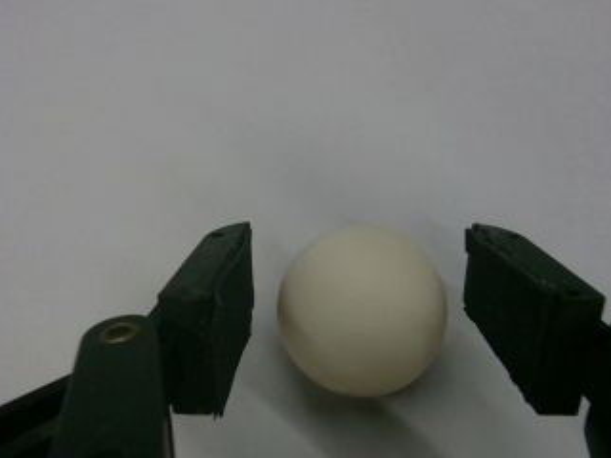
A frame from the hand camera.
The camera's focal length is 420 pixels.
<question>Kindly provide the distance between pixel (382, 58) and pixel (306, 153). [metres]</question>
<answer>0.057</answer>
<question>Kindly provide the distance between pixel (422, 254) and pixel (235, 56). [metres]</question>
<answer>0.121</answer>
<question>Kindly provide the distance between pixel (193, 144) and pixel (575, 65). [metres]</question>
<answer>0.158</answer>
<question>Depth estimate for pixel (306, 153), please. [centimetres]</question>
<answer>14.5</answer>
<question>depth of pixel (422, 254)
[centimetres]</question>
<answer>8.2</answer>
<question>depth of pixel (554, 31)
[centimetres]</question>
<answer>17.6</answer>
